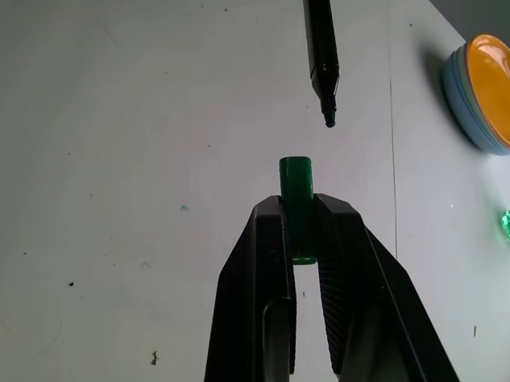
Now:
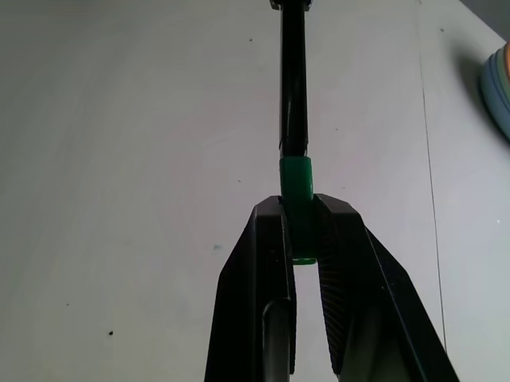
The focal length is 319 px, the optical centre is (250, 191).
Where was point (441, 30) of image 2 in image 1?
[410, 25]
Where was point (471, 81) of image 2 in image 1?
[435, 77]
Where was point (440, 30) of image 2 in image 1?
[409, 25]
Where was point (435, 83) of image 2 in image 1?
[402, 74]
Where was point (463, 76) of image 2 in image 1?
[428, 70]
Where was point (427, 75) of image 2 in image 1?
[395, 66]
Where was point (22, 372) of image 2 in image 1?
out of view
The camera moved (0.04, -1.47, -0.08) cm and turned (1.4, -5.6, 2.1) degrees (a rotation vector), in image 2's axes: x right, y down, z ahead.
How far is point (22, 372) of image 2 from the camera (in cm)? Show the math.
Match in image 1: out of view, so can't triangulate
Depth ≈ 12.9 cm
